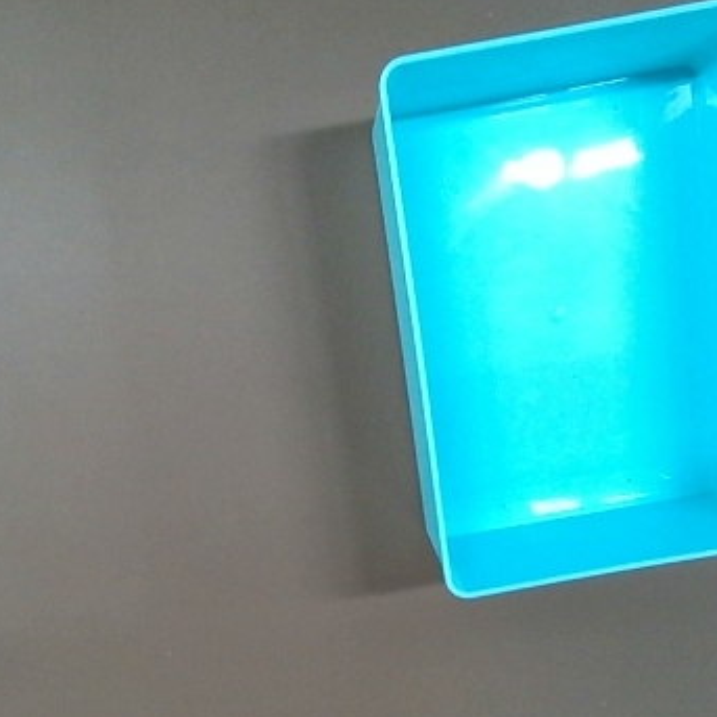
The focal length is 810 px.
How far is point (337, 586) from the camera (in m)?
0.62
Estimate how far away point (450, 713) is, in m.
0.64
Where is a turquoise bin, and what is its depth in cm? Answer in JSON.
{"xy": [600, 184], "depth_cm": 56.5}
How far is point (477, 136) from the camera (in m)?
0.56
